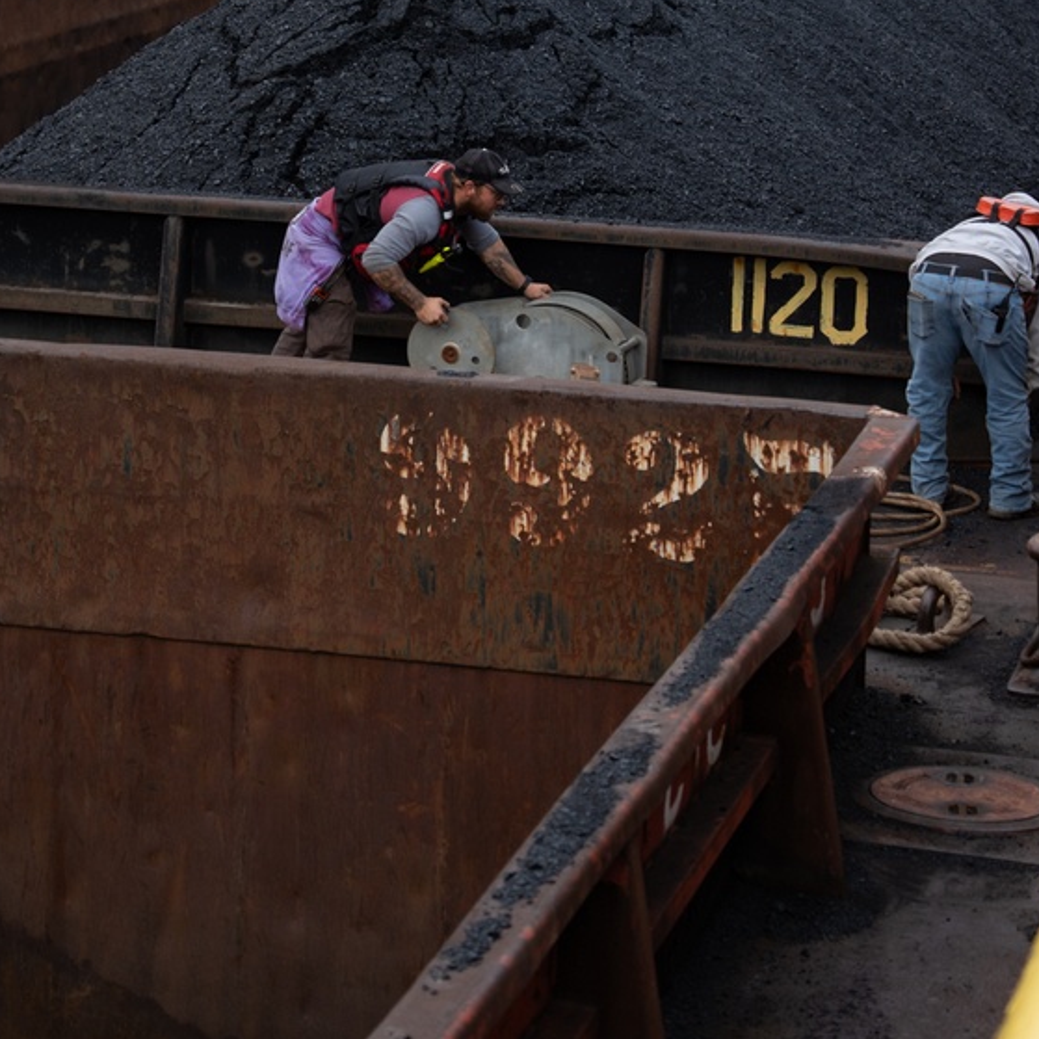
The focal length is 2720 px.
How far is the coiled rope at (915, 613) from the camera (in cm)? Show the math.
Edge pixels: (875, 627), (970, 626)
True size ≈ 26.0 cm
Size in pixels = √((970 − 875)² + (627 − 626)²) = 95 px
Depth = focal length × true size ÷ size in pixels = 2720 × 26.0 ÷ 95 = 744.4 cm
